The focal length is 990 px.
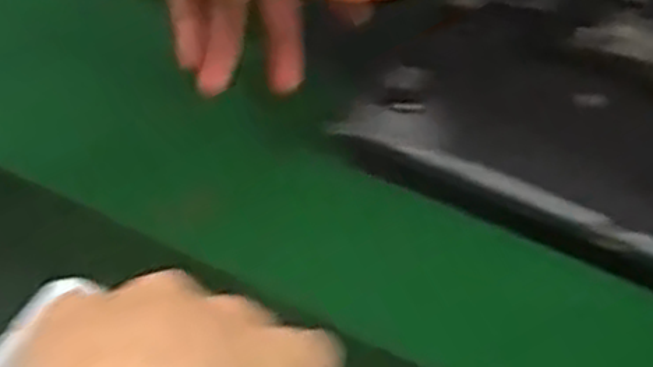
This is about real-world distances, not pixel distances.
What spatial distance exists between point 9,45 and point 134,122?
0.227ft

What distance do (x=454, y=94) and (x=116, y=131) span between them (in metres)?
0.176

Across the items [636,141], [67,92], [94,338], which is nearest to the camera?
[94,338]

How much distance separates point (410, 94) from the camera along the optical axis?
1.510ft

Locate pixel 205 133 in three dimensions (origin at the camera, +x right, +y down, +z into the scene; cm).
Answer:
(-6.2, -2.6, 52.6)

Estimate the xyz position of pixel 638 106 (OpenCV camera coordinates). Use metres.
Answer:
(0.147, -0.036, 0.459)

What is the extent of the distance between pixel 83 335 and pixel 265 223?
11.58 inches

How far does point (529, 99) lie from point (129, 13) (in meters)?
0.208

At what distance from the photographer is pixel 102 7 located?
0.520 meters

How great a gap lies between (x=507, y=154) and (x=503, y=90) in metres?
0.040

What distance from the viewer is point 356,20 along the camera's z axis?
0.482 meters

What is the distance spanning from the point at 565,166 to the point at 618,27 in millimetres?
95

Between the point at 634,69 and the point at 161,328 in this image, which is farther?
the point at 634,69

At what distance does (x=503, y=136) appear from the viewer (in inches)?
17.58

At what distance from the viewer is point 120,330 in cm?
25.4

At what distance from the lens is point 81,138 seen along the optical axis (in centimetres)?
51.8

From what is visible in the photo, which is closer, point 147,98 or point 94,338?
point 94,338

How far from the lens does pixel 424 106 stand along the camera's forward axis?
457mm

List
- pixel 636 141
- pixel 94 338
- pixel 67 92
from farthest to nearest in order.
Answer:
pixel 67 92, pixel 636 141, pixel 94 338

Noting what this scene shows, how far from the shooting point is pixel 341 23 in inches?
18.99

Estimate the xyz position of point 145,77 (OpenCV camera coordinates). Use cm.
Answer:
(-9.1, -5.3, 52.0)

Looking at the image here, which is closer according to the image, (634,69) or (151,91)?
(634,69)

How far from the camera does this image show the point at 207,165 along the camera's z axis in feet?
1.738
